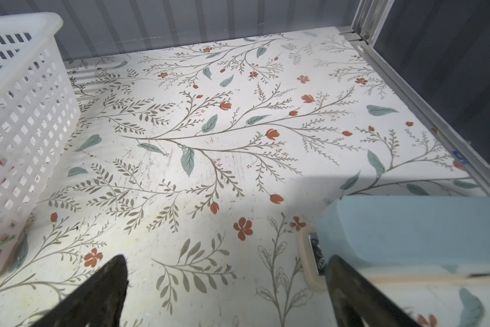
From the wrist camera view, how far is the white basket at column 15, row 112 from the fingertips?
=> Approximately 21.0 cm.
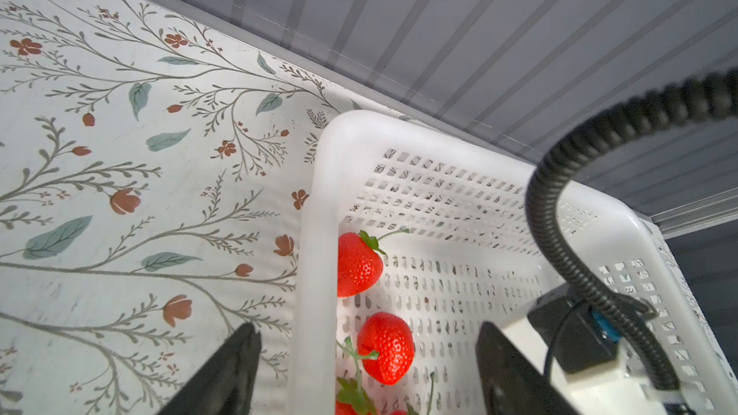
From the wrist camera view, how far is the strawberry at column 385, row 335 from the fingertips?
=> Approximately 11.0 cm.
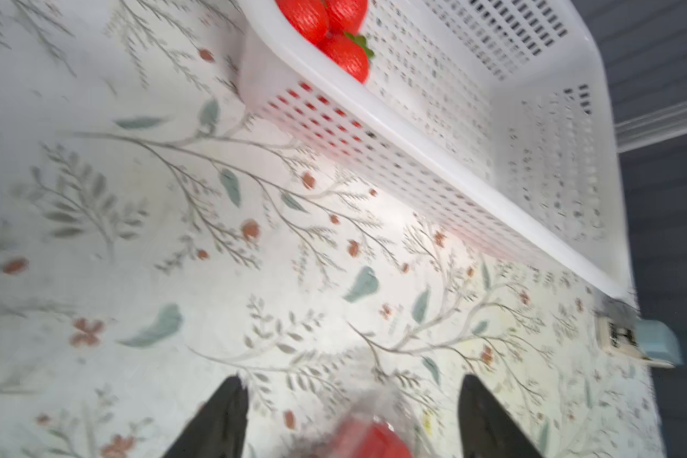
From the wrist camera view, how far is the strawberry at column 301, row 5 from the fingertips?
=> Approximately 21.1 cm.
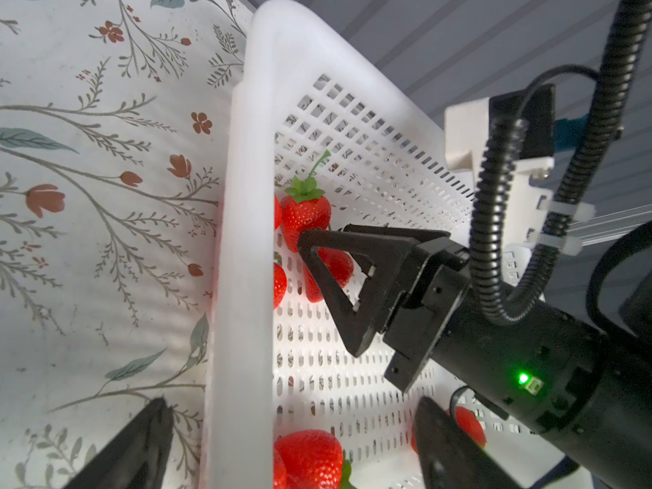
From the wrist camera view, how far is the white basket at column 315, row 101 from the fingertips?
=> Approximately 15.4 cm.
